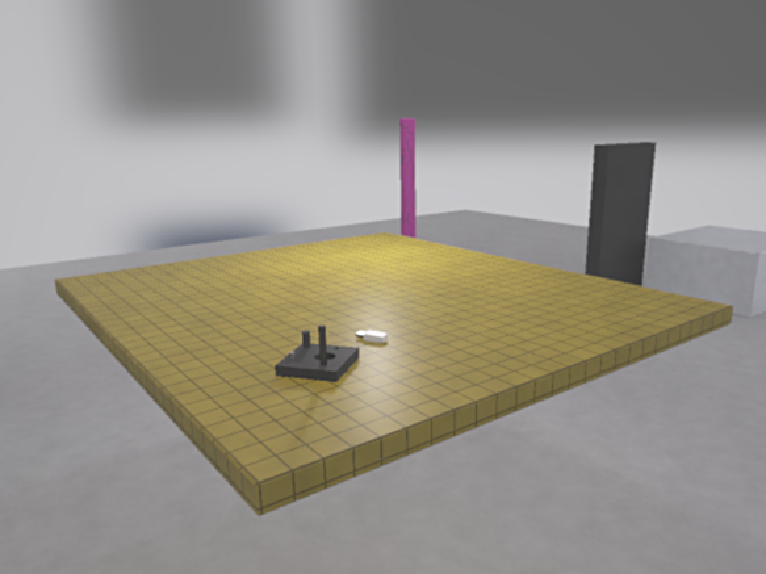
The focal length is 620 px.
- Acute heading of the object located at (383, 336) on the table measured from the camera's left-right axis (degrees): 28
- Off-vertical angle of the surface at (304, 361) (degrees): 89
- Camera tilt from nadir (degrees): 75
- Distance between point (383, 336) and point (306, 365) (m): 0.132
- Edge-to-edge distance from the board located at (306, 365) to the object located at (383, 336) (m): 0.054
